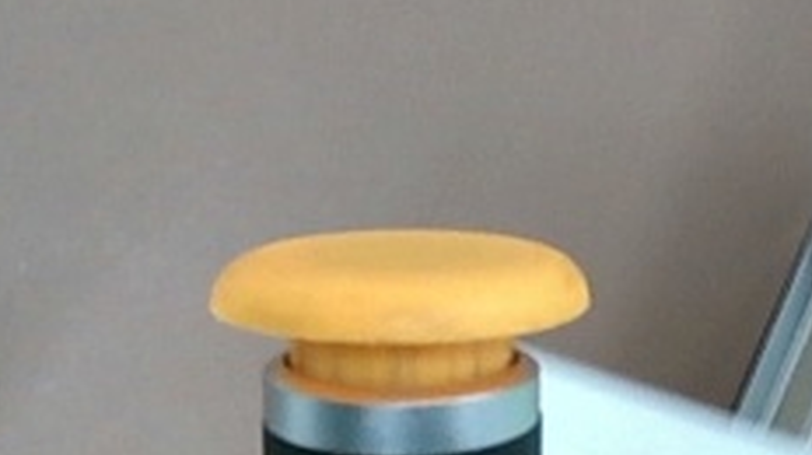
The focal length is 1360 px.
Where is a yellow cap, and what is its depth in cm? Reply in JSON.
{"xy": [400, 288], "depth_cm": 13.4}
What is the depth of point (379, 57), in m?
0.48
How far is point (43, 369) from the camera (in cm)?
51.8
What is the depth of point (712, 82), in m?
0.47
